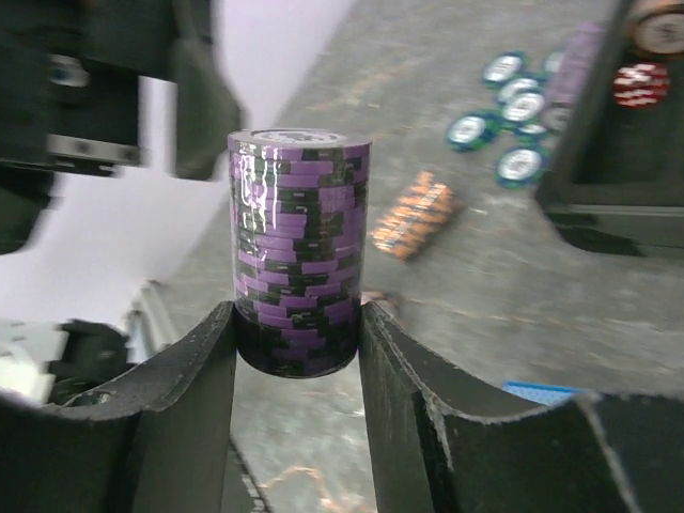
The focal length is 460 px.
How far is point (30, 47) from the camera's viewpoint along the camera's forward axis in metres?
0.188

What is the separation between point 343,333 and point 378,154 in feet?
1.257

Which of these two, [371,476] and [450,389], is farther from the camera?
[371,476]

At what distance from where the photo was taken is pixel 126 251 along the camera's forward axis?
73.9cm

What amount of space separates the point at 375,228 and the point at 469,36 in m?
0.224

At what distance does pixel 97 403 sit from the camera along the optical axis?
6.8 centimetres

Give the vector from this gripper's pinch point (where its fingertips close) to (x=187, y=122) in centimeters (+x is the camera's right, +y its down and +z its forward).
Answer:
(-5.4, -7.6, 5.0)

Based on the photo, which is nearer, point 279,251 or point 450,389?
point 450,389

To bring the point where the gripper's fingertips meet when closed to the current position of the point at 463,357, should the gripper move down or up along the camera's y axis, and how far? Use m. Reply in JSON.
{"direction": "down", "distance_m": 0.050}

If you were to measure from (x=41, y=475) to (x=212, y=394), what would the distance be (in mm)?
63

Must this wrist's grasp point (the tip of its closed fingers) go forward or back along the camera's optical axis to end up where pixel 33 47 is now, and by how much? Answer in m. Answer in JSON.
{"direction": "forward", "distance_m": 0.041}

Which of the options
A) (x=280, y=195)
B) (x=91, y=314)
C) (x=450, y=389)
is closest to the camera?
(x=450, y=389)

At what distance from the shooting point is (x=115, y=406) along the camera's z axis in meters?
0.065

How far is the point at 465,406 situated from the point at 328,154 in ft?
0.222

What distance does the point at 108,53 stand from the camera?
0.674 feet

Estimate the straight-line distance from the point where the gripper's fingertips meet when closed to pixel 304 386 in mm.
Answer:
274

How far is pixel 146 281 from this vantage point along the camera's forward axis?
2.540 feet

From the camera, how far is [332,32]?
0.739m

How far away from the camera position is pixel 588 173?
265 mm

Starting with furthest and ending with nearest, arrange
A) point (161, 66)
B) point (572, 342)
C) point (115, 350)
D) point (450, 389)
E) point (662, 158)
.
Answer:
1. point (115, 350)
2. point (572, 342)
3. point (662, 158)
4. point (161, 66)
5. point (450, 389)

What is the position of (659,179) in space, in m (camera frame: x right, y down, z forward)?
(0.146, -0.036, 0.225)

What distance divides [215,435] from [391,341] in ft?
0.156

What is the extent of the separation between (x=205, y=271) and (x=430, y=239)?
0.374 meters

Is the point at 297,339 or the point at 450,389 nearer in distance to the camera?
the point at 450,389

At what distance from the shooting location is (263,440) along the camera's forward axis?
0.405 meters

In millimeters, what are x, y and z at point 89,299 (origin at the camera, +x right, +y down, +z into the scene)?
(-421, 72, 733)

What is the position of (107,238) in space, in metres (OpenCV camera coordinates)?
(-0.380, -0.028, 0.716)
